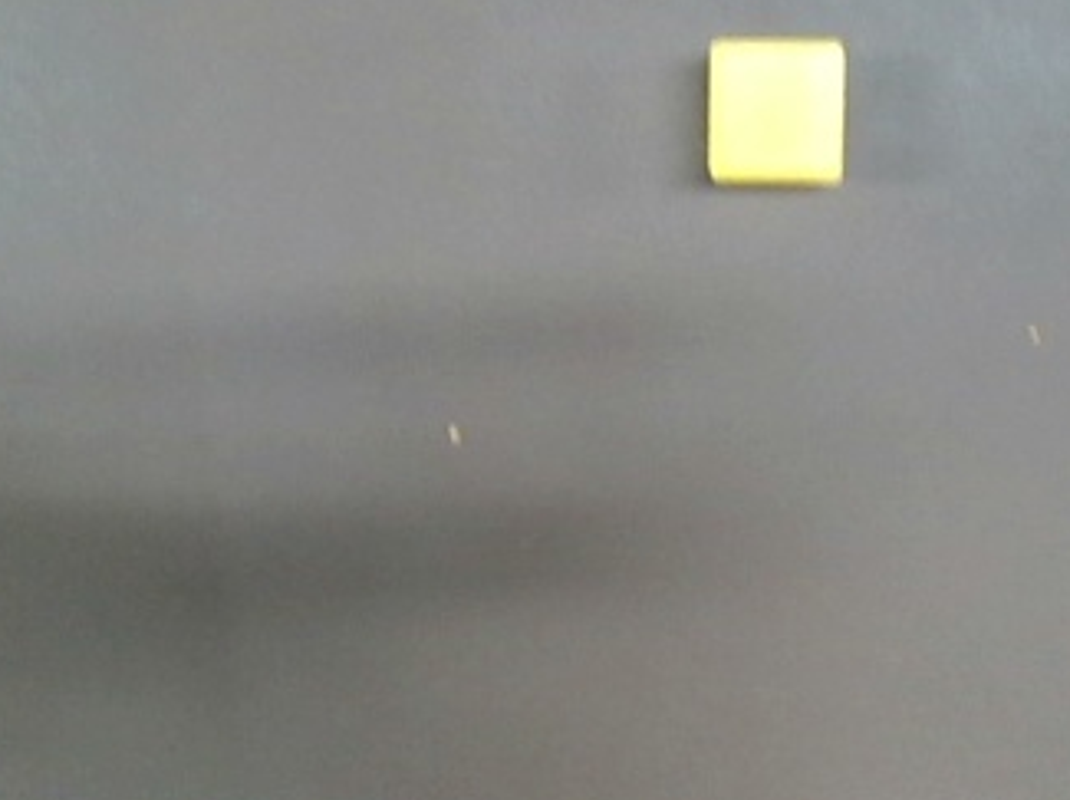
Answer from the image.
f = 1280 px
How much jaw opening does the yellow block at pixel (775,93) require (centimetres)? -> 5.0 cm
